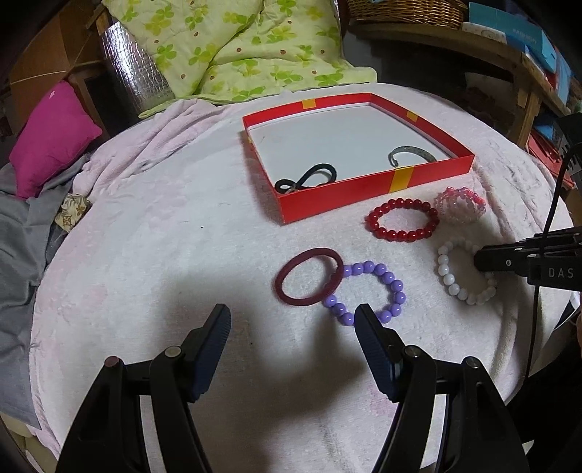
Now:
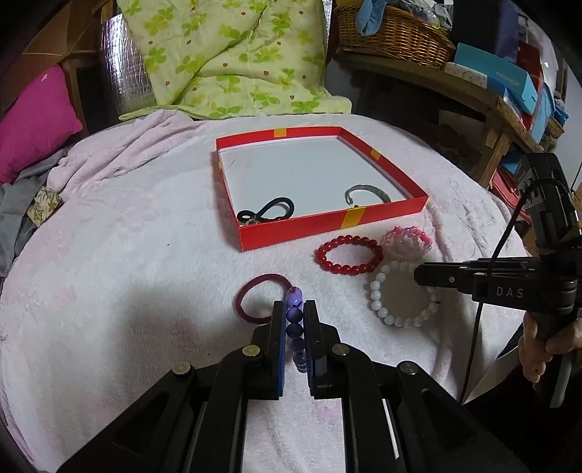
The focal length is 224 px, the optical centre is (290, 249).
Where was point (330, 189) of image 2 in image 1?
[372, 153]
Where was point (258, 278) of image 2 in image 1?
[303, 254]
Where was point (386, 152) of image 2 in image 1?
[422, 114]
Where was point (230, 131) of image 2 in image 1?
[256, 109]
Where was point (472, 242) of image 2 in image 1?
[523, 205]
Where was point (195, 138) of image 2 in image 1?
[221, 123]
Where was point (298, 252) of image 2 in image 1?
[347, 220]
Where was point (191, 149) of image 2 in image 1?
[217, 132]
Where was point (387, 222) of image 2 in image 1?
[436, 184]
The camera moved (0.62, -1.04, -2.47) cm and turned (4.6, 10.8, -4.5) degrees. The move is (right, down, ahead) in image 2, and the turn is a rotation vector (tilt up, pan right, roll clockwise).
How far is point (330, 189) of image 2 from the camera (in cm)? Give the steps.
In image 1: (372, 153)
Lens distortion: too large to triangulate
Depth by eye ~ 29.6 cm
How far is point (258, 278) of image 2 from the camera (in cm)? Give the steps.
In image 1: (303, 254)
Lens distortion: small
Without the rotation = (303, 254) rotated by (-4.6, -10.8, 4.5) degrees = (259, 272)
Shift in y = 272 - 278 = -6 px, too small to triangulate
Depth by eye ~ 20.6 cm
